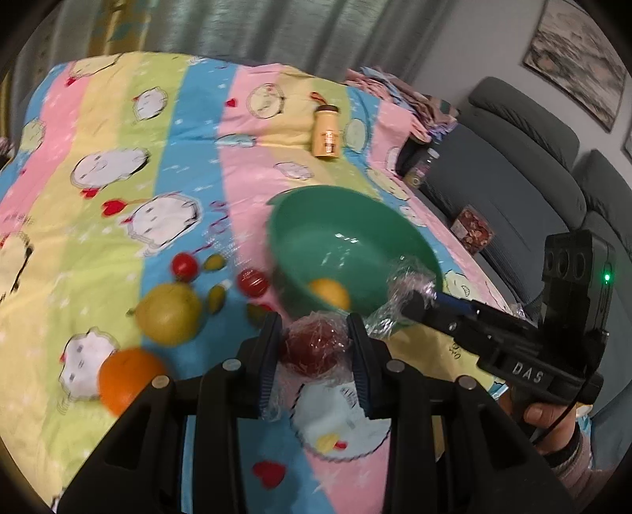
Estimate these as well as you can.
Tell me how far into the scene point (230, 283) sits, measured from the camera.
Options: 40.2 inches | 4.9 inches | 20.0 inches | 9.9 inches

9.9 inches

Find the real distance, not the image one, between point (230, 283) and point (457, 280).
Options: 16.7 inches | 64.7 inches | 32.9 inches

16.7 inches

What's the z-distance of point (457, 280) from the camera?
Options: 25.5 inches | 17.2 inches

17.2 inches

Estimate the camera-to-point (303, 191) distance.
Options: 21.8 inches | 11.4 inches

11.4 inches

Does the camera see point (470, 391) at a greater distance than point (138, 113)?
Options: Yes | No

No

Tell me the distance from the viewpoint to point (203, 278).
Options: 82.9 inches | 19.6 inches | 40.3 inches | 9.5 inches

9.5 inches

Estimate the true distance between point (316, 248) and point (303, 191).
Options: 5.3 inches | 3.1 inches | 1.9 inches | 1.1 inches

3.1 inches

